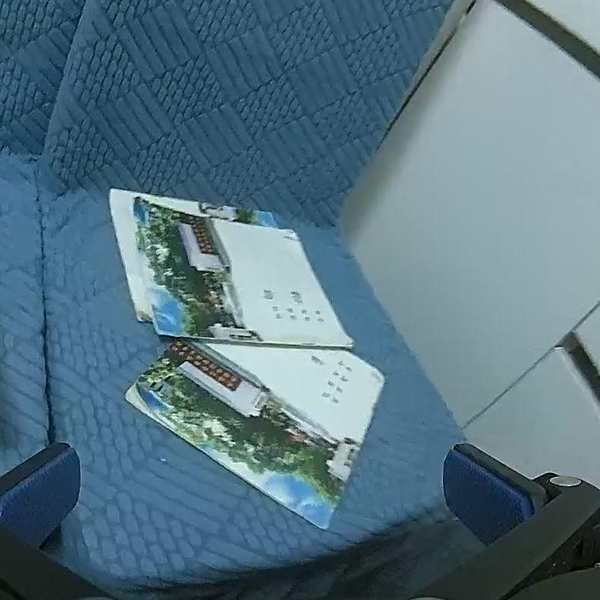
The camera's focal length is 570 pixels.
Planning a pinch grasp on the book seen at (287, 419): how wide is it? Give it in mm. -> I'd say 181 mm.
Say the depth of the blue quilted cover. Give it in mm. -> 455 mm, roughly.
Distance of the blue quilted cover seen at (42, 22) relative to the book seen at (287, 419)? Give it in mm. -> Around 427 mm.
